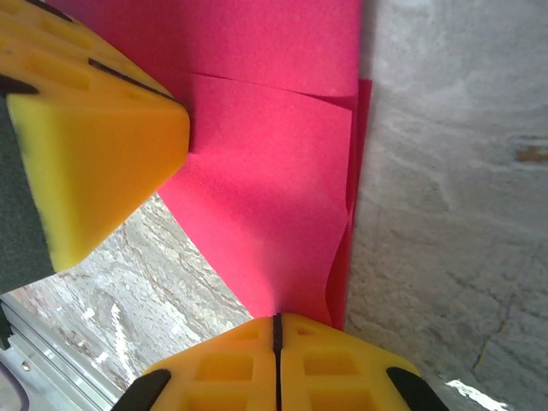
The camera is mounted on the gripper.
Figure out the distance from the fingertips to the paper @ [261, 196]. 4.1 centimetres
